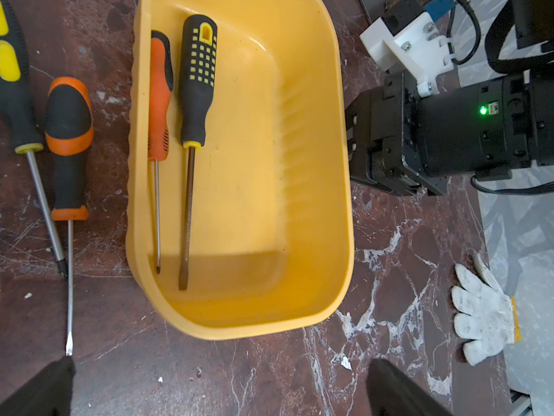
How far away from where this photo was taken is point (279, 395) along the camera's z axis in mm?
258

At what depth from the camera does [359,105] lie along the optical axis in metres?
0.26

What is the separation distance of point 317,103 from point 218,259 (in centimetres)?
15.3

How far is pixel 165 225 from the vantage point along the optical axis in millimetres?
202

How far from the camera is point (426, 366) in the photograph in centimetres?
41.7

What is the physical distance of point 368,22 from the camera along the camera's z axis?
44.2 cm

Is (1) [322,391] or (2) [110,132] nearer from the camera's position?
(2) [110,132]

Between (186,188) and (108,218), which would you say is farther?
(186,188)

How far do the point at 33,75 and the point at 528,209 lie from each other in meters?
0.75

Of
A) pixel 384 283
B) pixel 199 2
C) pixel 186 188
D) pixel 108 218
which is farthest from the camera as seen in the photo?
pixel 384 283

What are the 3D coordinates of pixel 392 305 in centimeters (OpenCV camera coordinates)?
(12.9, 10.7, 38.6)

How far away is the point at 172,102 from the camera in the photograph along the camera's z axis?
218mm

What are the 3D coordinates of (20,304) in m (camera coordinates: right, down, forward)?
(-0.142, 0.051, 0.142)

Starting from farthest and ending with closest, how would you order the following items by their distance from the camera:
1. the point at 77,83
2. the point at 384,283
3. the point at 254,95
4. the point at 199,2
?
the point at 384,283
the point at 254,95
the point at 199,2
the point at 77,83

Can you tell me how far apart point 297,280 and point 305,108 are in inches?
5.66

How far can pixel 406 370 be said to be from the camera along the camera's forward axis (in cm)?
38.8

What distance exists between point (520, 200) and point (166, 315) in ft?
2.26

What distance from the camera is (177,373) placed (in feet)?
0.66

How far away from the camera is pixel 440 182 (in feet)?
0.92

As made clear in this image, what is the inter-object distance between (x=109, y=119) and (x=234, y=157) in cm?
10.3

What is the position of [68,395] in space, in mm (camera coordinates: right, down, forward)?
(-66, 56, 84)

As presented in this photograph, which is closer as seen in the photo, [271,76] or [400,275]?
[271,76]

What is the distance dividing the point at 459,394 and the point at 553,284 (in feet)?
0.91
